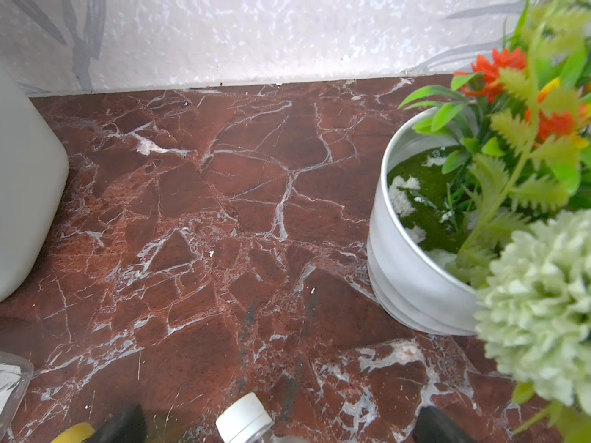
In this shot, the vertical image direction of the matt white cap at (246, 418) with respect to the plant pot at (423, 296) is down.
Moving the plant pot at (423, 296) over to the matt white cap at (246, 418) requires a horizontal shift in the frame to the left.
